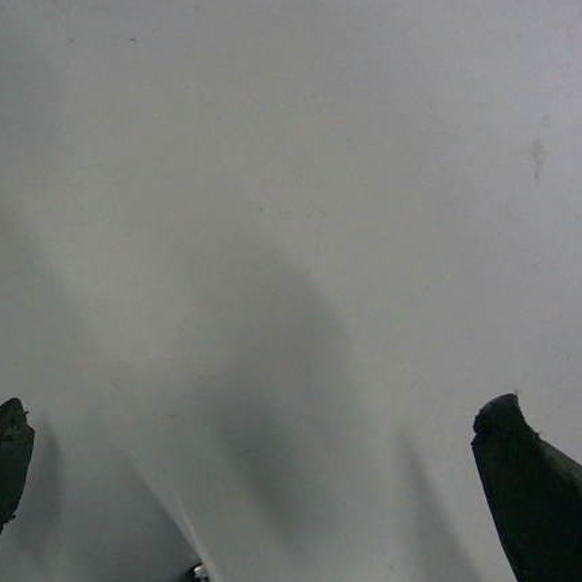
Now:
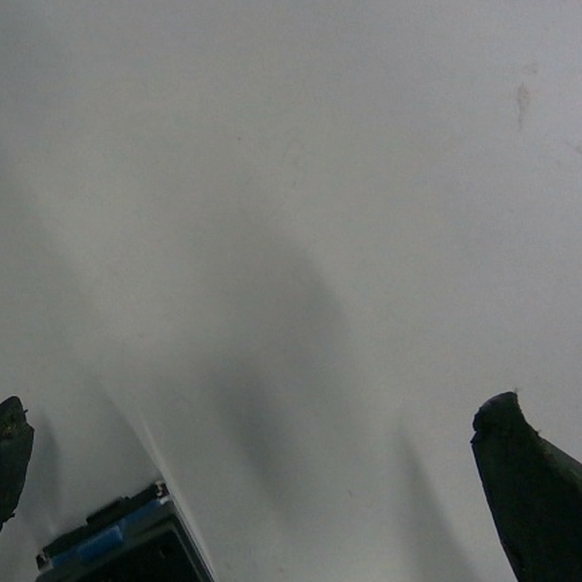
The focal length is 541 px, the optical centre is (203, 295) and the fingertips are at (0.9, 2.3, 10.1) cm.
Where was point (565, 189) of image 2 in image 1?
out of view
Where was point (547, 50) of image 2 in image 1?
[559, 103]
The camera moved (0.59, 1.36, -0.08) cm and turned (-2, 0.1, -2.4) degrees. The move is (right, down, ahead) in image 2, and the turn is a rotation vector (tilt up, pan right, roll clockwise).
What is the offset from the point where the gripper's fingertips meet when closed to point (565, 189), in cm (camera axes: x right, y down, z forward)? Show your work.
Match in image 1: out of view, so can't triangulate
Depth ~ 14.7 cm
Right of the camera = (x - centre x) * depth / focal length = (565 - 203) * 14.7 / 541 = 9.8 cm
Down from the camera = (y - centre y) * depth / focal length = (189 - 295) * 14.7 / 541 = -2.9 cm
Offset = (right, down, depth) - fingertips = (9.8, -2.9, 14.7) - (0.9, 2.3, 10.1) = (8.9, -5.2, 4.6) cm
Between the fingers? no
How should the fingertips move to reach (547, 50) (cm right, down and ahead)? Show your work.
Match in image 1: (559, 103)
Lens distortion: small
Without the rotation = (559, 103) rotated by (2, -0.1, 2.4) degrees = (570, 97)
Disparity in y = 97 - 50 = 47 px
Pixels from centre = 97 - 295 = -198 px
Depth = (focal length * move down - pixels from centre * move ahead) / disparity = (541 * 1.36 - (-198) * (-0.08)) / 47 = (735.76 - 15.84) / 47 = 719.92 / 47 = 15.3 cm
Right of the camera = (x - centre x) * depth / focal length = (547 - 203) * 15.3 / 541 = 9.7 cm
Down from the camera = (y - centre y) * depth / focal length = (50 - 295) * 15.3 / 541 = -6.9 cm
Offset = (right, down, depth) - fingertips = (9.7, -6.9, 15.3) - (0.9, 2.3, 10.1) = (8.8, -9.2, 5.2) cm
Between the fingers? no
